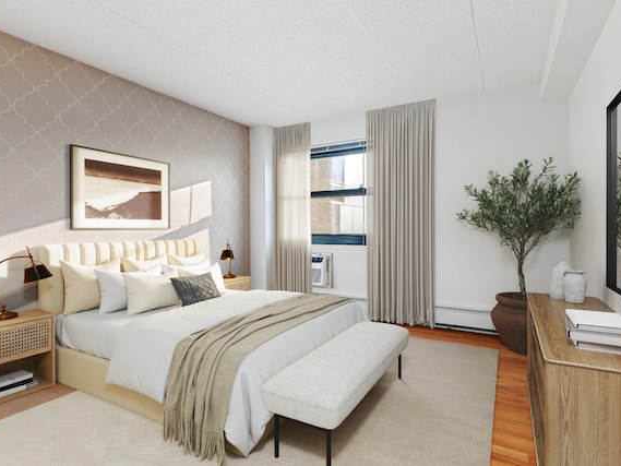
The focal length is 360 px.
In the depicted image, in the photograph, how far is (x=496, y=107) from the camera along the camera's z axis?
3.85m

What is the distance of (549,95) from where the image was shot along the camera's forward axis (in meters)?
3.45

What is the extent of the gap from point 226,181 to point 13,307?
103 inches

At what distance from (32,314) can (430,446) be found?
113 inches

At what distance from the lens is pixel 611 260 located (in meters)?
2.02

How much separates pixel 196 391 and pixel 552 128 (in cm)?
396

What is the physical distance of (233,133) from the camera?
4.95 metres

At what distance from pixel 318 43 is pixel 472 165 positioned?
2203 millimetres

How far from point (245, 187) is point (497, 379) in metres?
3.82

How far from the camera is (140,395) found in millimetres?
2308

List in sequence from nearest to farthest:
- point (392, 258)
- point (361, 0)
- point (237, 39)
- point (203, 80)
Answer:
1. point (361, 0)
2. point (237, 39)
3. point (203, 80)
4. point (392, 258)

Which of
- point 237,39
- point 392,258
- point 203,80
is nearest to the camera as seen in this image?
point 237,39

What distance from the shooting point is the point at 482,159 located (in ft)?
12.9

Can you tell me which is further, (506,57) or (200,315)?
(506,57)

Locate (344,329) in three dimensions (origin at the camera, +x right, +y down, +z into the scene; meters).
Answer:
(0.27, 0.77, 2.86)

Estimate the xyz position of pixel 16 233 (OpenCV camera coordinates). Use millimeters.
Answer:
(-2278, -1, 2864)

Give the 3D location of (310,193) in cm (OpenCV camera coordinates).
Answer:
(0, -56, 511)

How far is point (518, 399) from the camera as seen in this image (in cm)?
246

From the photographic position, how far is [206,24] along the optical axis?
2615 mm

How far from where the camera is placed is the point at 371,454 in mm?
1899

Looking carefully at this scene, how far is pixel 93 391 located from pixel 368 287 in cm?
305

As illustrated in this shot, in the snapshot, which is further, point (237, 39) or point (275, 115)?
point (275, 115)
